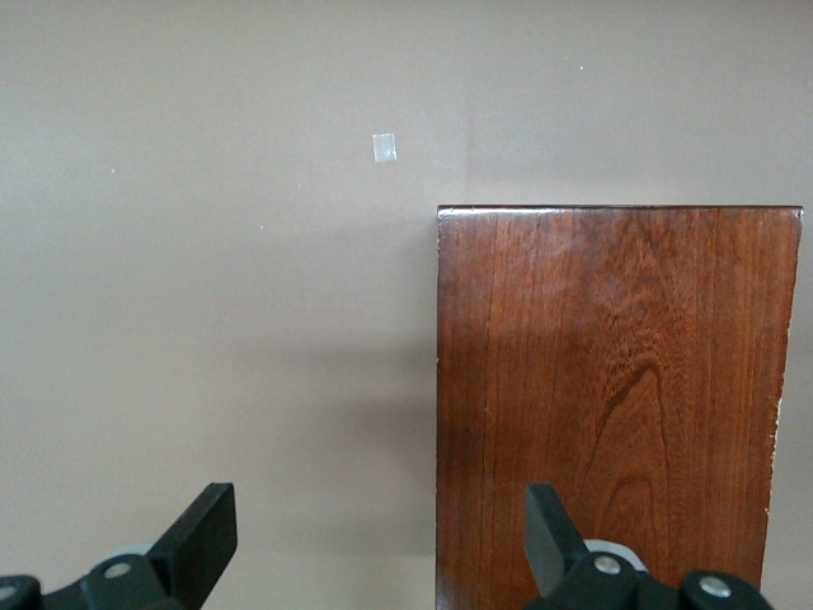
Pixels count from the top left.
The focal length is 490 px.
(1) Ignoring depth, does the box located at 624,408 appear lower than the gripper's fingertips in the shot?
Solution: No.
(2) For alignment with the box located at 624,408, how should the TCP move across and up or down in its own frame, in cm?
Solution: You'd move 17.0 centimeters right and 2.9 centimeters down.
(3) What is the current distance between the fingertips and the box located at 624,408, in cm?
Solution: Something like 26.5 centimeters.
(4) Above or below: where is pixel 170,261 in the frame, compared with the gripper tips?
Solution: In the frame, pixel 170,261 is above the gripper tips.
